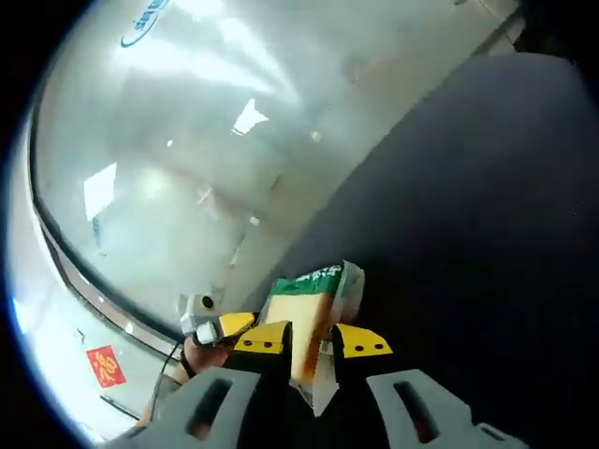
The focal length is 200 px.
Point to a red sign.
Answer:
(105, 366)

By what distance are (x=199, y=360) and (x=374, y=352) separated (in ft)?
1.05

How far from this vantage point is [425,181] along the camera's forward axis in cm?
15.0

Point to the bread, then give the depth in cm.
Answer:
(300, 312), 14.0 cm

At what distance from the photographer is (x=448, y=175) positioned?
0.13m

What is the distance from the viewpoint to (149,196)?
14.37 inches

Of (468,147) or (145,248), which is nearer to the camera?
(468,147)

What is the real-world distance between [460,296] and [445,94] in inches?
9.53

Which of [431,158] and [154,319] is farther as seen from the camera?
[154,319]

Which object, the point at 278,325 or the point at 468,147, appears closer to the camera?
the point at 278,325

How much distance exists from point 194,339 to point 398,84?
0.54 m

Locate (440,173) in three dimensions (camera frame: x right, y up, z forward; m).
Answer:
(0.109, 0.047, 0.136)

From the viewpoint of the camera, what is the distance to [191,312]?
0.865 feet

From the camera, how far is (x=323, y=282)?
132 mm

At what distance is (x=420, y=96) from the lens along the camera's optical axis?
0.711 feet

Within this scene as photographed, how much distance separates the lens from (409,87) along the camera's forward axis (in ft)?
0.75

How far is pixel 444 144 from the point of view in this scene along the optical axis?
14.4cm

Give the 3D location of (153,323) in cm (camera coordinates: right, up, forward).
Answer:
(-70.8, -42.1, 59.9)

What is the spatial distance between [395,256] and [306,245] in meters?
0.17
